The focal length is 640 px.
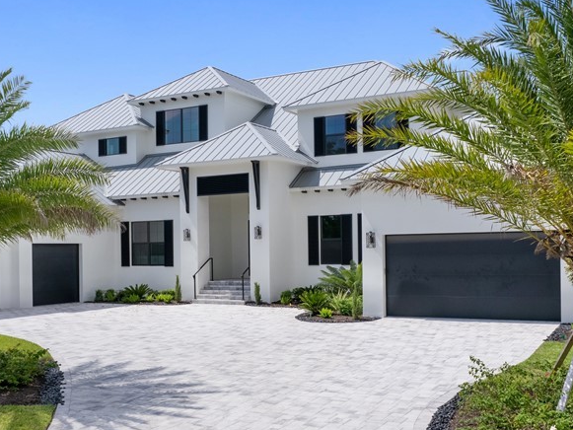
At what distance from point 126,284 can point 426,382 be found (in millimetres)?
17095

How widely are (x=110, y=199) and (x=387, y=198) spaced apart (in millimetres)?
11346

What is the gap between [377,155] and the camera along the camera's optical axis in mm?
22516

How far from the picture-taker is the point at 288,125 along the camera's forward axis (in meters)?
25.7

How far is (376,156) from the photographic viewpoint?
886 inches

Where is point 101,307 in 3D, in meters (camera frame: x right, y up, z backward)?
(-6.54, -3.25, -21.87)

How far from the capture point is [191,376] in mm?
10478

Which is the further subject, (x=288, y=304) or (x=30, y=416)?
(x=288, y=304)

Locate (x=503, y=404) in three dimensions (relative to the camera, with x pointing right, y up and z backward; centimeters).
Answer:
(253, -224, -771)

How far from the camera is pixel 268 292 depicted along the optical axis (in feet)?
71.1

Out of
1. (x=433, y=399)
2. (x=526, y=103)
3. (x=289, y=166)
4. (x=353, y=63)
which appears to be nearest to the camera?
(x=526, y=103)

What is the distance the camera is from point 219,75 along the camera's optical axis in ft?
85.3

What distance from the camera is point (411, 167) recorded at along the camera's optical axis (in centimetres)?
830

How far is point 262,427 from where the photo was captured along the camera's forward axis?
7611 millimetres

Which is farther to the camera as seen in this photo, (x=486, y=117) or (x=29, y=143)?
(x=29, y=143)

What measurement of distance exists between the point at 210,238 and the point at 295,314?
22.7 ft

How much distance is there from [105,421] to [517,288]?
41.8 ft

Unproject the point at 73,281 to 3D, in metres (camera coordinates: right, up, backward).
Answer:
(-8.05, -2.51, -23.35)

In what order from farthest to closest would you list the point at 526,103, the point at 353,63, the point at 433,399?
the point at 353,63, the point at 433,399, the point at 526,103

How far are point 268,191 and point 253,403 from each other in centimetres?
1332

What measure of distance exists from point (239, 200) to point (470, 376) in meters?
17.1

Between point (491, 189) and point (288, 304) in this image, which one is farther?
point (288, 304)

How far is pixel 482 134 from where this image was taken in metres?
8.18
